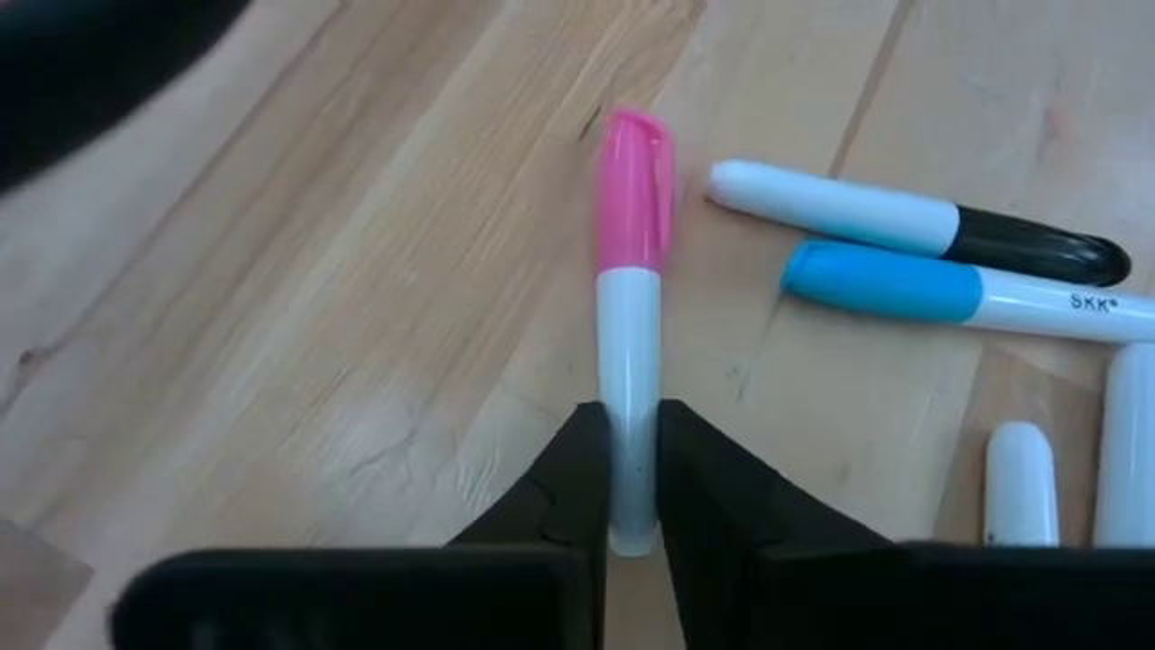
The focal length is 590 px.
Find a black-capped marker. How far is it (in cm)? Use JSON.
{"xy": [905, 222], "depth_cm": 11.6}
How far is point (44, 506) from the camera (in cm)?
10.0
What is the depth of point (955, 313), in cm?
11.2
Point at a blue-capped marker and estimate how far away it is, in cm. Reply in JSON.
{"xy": [859, 278], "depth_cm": 11.1}
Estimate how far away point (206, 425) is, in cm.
10.5
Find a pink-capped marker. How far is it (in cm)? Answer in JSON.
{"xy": [636, 192], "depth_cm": 11.5}
